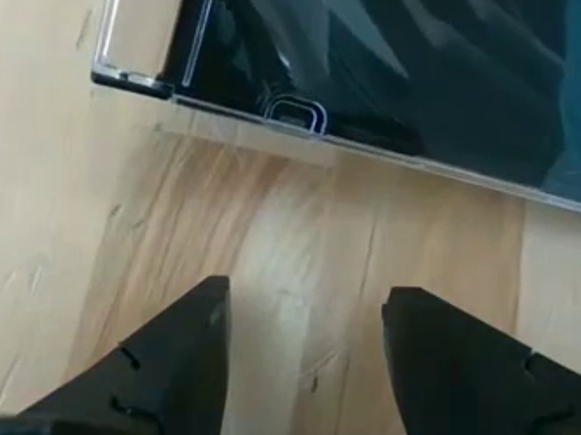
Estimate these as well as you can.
| distance camera to point 450,322 (centimetres) | 8.6 |
| more distant of point 513,413 / point 251,196 | point 251,196 |
| point 14,336 camera range (centimetres) | 10.9 |
